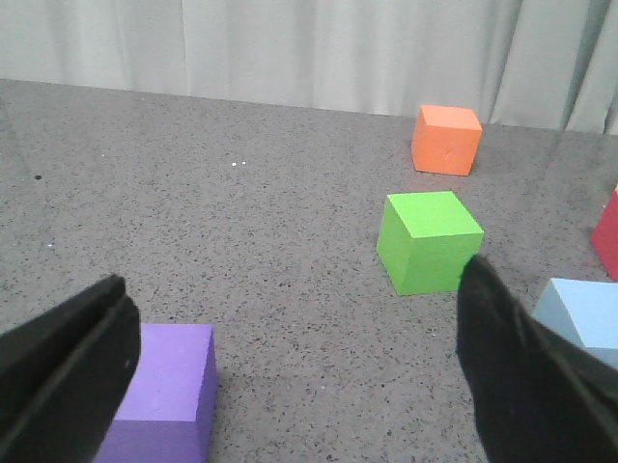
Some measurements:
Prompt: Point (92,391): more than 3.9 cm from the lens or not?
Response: Yes

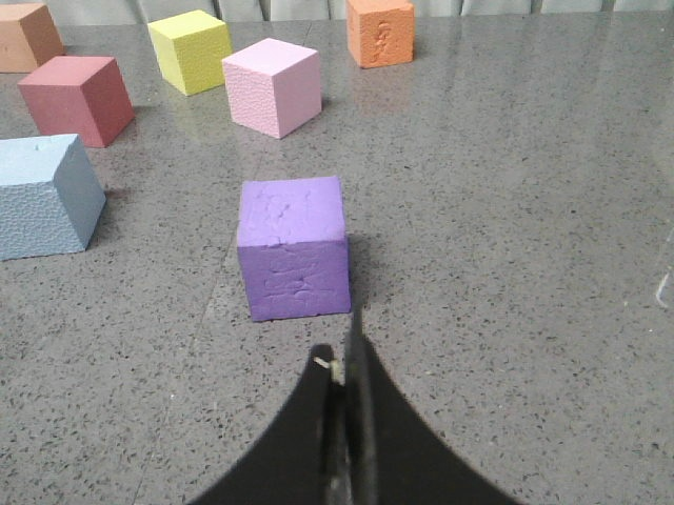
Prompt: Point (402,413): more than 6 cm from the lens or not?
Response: Yes

